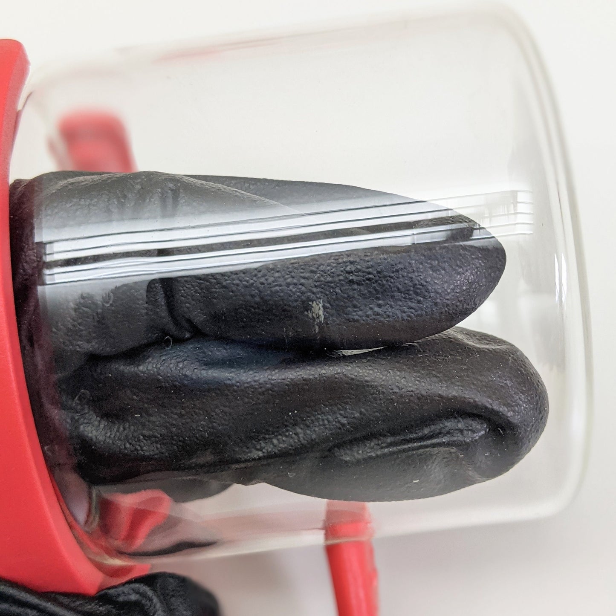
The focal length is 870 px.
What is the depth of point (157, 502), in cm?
15.3
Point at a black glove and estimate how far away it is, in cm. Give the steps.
Location: (270, 338)
Opposite edges: (15, 282), (547, 405)
Span in the image = sqrt((547 - 15)^2 + (405 - 282)^2) = 546 px
True span ≈ 8.4 cm
Depth = focal length * true span / span in the image = 870 * 8.4 / 546 = 13.4 cm
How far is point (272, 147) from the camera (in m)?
0.17
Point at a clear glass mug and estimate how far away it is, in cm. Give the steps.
Location: (330, 135)
Opposite edges: (41, 286), (567, 187)
Span in the image = sqrt((567 - 41)^2 + (286 - 187)^2) = 535 px
True span ≈ 10.0 cm
Depth = focal length * true span / span in the image = 870 * 10.0 / 535 = 16.3 cm
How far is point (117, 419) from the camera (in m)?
0.13
